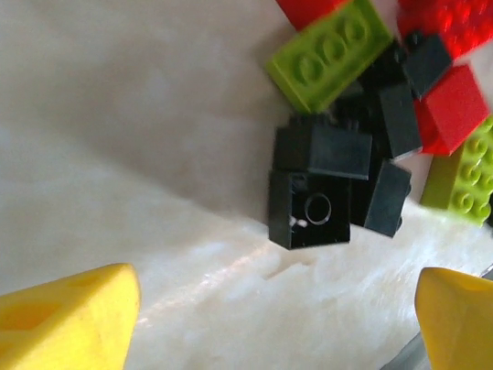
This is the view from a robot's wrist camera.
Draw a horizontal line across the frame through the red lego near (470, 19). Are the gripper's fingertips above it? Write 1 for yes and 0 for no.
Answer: 0.
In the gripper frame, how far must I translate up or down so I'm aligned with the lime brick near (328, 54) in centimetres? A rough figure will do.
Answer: I'd say 4 centimetres up.
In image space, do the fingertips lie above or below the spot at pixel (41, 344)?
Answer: In the picture, the fingertips are above the spot at pixel (41, 344).
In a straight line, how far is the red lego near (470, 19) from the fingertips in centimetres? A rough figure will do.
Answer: Around 18 centimetres to the red lego near (470, 19).
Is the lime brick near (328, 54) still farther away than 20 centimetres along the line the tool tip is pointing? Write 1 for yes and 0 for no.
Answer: 0
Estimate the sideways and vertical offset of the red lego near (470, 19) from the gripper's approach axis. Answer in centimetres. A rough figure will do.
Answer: It's 10 centimetres right and 5 centimetres up in the gripper's frame.
